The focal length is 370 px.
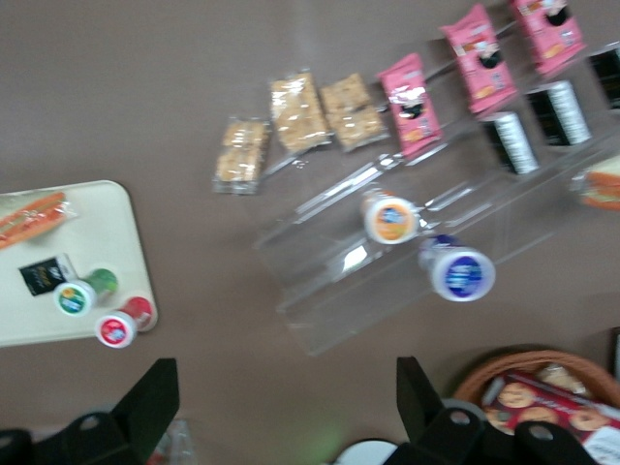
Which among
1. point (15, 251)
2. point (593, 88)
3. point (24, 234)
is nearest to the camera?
point (593, 88)

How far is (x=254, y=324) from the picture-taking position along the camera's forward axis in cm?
65.4

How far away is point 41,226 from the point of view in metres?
0.59

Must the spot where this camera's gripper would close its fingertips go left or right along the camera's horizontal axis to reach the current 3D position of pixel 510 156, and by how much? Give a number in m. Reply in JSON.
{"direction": "right", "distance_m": 0.241}

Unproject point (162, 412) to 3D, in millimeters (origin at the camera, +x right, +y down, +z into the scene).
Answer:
(-51, 60, 124)

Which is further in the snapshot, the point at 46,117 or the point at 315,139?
the point at 46,117

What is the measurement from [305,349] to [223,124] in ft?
1.32

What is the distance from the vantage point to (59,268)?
617 millimetres

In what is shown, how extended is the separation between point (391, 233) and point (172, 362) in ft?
1.08

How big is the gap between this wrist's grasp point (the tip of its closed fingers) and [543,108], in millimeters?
452

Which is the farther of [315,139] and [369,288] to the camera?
[369,288]

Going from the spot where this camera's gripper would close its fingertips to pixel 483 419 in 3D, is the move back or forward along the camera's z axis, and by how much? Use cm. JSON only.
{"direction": "back", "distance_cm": 5.4}

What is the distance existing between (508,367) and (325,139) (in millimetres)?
459

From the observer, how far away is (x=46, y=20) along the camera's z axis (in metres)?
0.56

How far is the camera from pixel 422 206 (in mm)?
594

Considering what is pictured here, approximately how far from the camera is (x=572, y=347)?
2.090 ft

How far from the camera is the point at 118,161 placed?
1.970ft

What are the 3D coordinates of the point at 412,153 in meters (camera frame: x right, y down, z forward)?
(0.138, -0.112, 0.526)

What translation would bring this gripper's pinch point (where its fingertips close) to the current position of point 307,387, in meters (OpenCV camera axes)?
(-0.002, 0.227, 0.521)

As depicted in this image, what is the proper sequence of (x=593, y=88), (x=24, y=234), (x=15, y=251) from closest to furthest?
(x=593, y=88) → (x=24, y=234) → (x=15, y=251)

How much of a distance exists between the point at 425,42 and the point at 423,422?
22.24 inches

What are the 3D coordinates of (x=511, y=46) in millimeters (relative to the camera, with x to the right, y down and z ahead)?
(284, -271, 534)

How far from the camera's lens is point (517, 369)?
1.986 ft

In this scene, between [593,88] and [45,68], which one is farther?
[45,68]

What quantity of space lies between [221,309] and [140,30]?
45.9 centimetres

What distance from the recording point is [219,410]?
2.281 ft

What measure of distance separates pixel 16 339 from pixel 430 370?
75.3 cm
